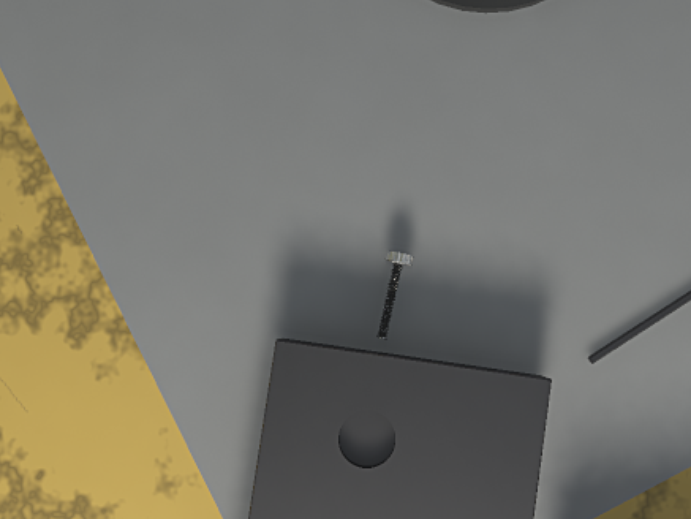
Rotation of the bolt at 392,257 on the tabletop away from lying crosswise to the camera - 77°
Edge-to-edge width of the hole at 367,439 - 19 mm
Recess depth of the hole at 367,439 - 4 mm
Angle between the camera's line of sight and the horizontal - 85°
